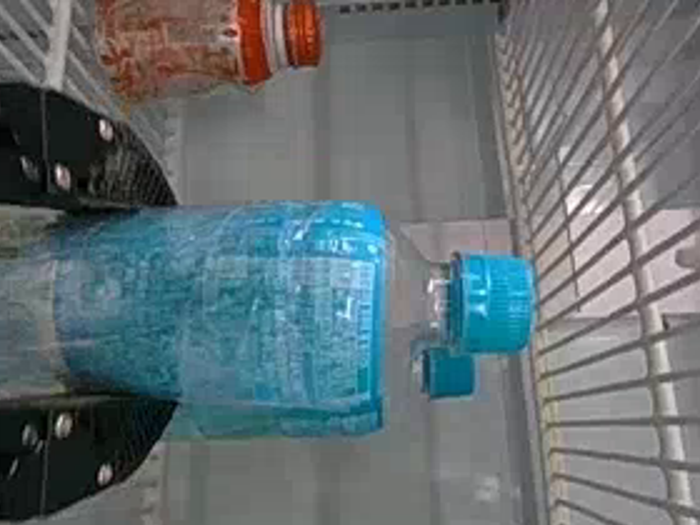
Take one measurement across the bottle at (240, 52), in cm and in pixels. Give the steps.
Physical size: about 12.9 cm
Edge pixels: (98, 52), (321, 52)
Size in the image = 321 - 98 = 223 px
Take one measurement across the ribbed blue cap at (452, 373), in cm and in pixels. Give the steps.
Physical size: about 2.4 cm
Edge pixels: (423, 373), (473, 373)
Size in the image = 473 - 423 = 50 px
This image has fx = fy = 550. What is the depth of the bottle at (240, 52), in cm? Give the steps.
Distance = focal length * physical size / size in the image = 550 * 12.9 / 223 = 31.8 cm
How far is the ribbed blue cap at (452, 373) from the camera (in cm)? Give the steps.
Distance = focal length * physical size / size in the image = 550 * 2.4 / 50 = 26.4 cm
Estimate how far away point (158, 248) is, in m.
0.14
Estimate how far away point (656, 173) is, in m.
0.43
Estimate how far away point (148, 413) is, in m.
0.15
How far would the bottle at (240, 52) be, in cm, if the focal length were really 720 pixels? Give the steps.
Distance = focal length * physical size / size in the image = 720 * 12.9 / 223 = 41.7 cm
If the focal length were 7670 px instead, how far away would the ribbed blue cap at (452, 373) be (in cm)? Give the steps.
Distance = focal length * physical size / size in the image = 7670 * 2.4 / 50 = 368.2 cm
